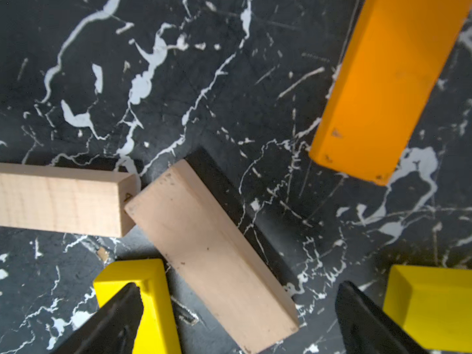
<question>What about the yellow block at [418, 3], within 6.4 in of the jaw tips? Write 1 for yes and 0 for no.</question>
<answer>1</answer>
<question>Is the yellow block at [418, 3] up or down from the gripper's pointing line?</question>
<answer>up</answer>
